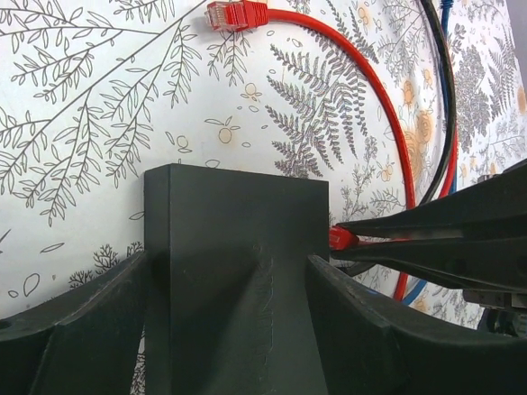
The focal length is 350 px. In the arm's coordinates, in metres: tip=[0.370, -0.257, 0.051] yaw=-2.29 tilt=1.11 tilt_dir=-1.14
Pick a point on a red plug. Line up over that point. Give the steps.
Red plug: pixel (240, 15)
Where the gripper would land: (222, 262)
Error right in the picture: about 0.017 m
Error up in the picture: about 0.124 m
Picture right, in the arm's axes = (cos(yaw), sin(yaw)) = (cos(-2.29), sin(-2.29)) = (-0.659, -0.752)
Picture up, in the arm's axes = (-sin(yaw), cos(yaw)) = (0.752, -0.659)
Move = error right * picture right + error up * picture up = 0.017 * (-0.659, -0.752) + 0.124 * (0.752, -0.659) = (0.082, -0.095) m
Goal = tip + move = (0.370, -0.257) + (0.082, -0.095) = (0.452, -0.352) m
Length of the move = sqrt(0.082^2 + (-0.095)^2) = 0.125 m
Already lined up (within 0.02 m)? 0.125 >= 0.02, so no
